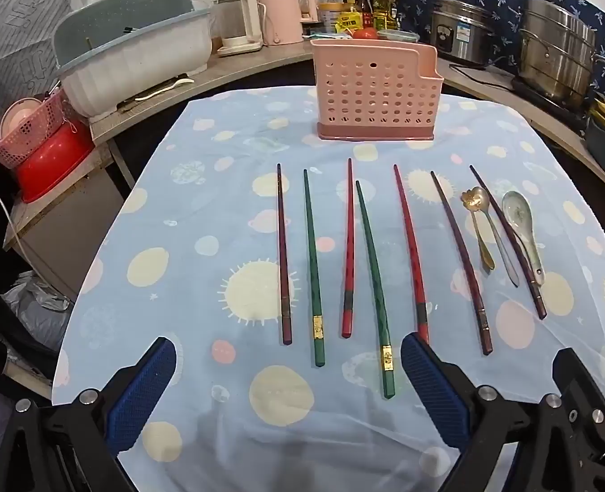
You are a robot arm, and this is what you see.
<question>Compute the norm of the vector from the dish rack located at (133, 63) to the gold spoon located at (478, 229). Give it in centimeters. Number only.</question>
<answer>71.4</answer>
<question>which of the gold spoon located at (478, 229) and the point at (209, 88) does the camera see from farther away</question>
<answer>point at (209, 88)</answer>
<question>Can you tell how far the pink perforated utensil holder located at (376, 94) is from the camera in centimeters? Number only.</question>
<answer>32.7</answer>
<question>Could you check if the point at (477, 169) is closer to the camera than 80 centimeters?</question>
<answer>yes</answer>
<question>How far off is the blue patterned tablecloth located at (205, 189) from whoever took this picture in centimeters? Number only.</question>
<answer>33.6</answer>
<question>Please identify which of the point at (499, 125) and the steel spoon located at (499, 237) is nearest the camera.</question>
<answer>steel spoon located at (499, 237)</answer>
